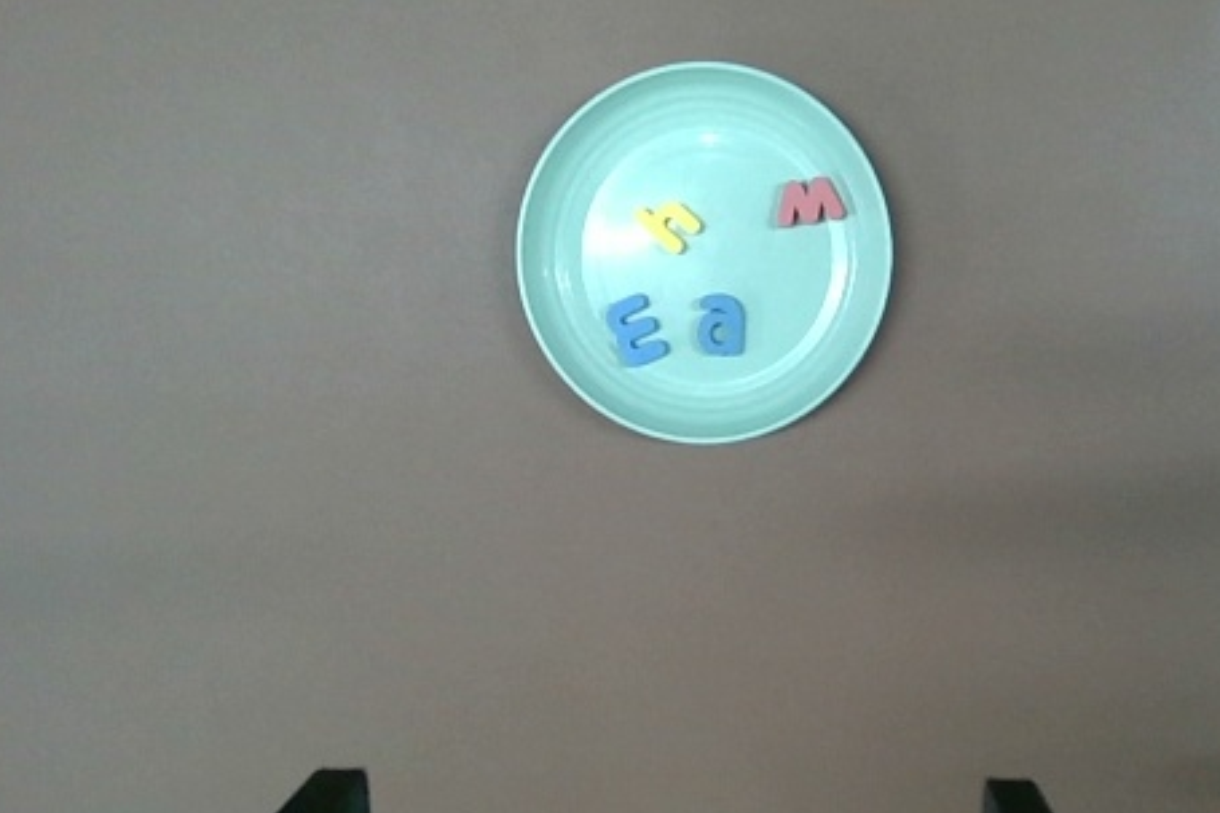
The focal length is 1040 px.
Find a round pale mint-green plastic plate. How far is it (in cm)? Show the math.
Position in the image: (709, 138)
Edges: (705, 63), (705, 444)
Size in pixels = 444 - 63 = 381 px
Real size ~ 20.0 cm
Distance = focal length * real size / size in pixels = 1040 * 20.0 / 381 = 54.6 cm
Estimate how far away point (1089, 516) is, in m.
0.590
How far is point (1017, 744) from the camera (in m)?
0.612
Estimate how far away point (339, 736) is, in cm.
62.7
